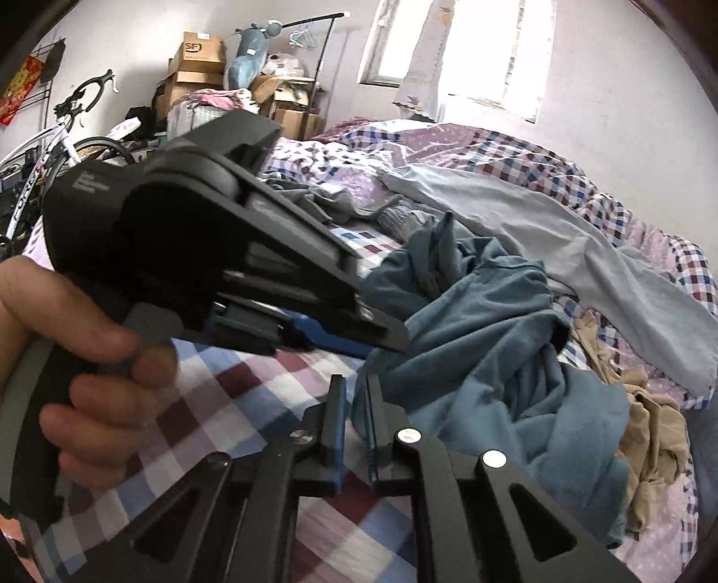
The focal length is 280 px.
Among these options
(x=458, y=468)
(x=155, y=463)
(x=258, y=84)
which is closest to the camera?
(x=458, y=468)

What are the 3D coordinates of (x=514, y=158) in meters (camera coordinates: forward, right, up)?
(0.584, 0.443, 0.424)

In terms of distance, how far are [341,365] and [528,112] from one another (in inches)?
54.68

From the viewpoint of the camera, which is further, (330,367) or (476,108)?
(476,108)

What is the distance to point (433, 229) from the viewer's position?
279 millimetres

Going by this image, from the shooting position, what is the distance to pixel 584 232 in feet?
1.511

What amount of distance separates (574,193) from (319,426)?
86.8cm

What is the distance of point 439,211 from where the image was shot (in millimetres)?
524

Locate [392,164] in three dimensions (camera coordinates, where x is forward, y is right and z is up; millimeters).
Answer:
(685, 107, 407)

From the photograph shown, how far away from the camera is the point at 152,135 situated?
1068 mm

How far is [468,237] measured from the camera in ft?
1.620

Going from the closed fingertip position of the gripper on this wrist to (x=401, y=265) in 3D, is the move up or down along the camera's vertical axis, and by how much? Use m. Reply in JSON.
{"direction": "up", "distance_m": 0.086}

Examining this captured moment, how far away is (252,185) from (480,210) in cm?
58.1

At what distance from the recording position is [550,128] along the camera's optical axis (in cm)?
74.4

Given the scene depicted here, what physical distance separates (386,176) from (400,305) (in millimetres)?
441

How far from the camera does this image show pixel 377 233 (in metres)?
0.503

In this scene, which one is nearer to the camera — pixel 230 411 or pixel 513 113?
pixel 230 411

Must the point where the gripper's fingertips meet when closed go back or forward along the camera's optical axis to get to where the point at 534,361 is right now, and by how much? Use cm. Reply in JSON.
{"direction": "forward", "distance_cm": 3.9}

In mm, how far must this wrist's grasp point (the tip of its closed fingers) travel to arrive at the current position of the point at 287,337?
50

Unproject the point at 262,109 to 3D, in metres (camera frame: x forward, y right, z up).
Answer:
(1.114, -0.483, 1.068)

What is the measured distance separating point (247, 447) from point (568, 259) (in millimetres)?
623

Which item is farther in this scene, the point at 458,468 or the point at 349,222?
the point at 349,222

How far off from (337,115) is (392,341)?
5.390 ft

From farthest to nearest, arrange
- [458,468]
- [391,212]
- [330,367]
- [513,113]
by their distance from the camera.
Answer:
[513,113] → [391,212] → [330,367] → [458,468]

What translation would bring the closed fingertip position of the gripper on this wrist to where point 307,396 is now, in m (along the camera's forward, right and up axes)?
(0.045, -0.032, -0.019)

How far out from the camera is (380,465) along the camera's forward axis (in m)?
0.070

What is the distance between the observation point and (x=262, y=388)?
0.163m
